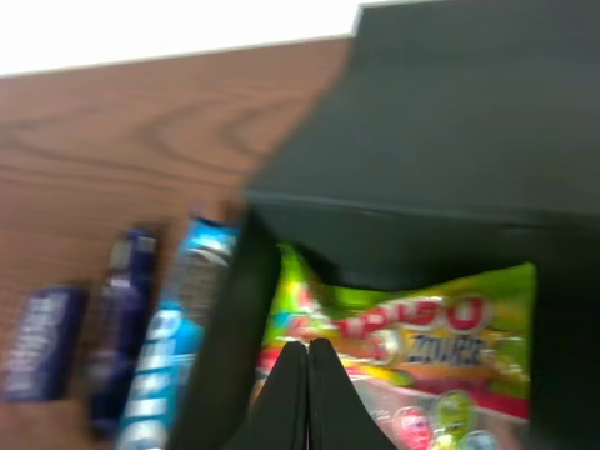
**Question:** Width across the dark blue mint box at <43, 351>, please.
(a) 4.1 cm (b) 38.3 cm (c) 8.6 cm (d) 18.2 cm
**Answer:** a

